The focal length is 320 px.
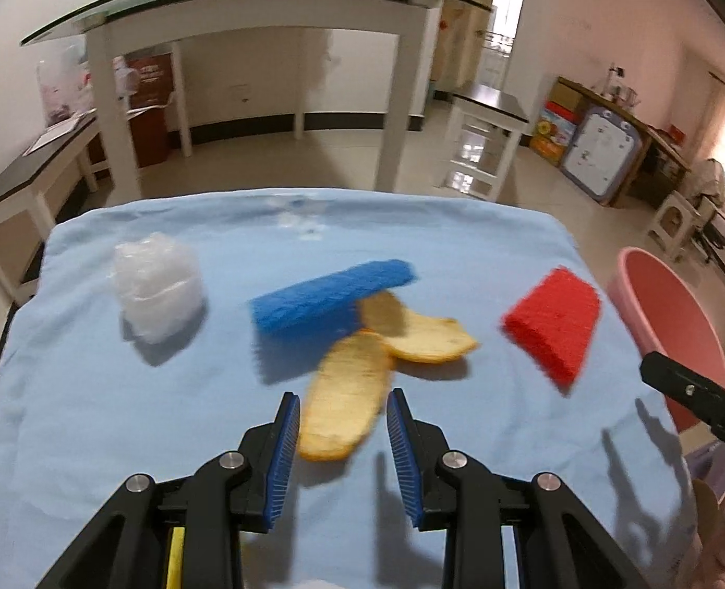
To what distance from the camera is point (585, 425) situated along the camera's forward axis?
159mm

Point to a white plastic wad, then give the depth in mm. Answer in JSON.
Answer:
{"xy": [156, 283], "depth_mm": 147}

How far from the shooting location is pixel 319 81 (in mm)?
1490

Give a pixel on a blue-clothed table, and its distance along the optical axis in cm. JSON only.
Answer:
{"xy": [80, 417], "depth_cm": 12.1}

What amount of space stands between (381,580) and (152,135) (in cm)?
177.7

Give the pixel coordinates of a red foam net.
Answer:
(553, 328)

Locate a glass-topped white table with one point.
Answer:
(248, 14)

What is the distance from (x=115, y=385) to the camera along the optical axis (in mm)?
141

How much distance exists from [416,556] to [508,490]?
7.9 centimetres

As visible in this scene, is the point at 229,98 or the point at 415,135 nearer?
the point at 229,98

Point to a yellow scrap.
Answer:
[173, 588]

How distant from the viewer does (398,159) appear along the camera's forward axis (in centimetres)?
72.5

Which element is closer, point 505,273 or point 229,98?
point 505,273

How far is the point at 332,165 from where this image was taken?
1392 mm

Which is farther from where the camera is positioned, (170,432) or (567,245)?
(567,245)

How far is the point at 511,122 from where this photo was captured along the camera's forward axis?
1.039 m

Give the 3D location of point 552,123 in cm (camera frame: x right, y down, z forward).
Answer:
(154.6, -140.4, 199.2)

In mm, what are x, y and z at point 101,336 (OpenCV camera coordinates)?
(-173, 24, 159)

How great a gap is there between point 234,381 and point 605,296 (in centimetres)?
31.4

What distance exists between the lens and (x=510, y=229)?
0.919ft

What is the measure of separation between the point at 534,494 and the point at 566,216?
186.5 cm

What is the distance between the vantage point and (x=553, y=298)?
0.669 feet

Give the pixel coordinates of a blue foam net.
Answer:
(331, 295)
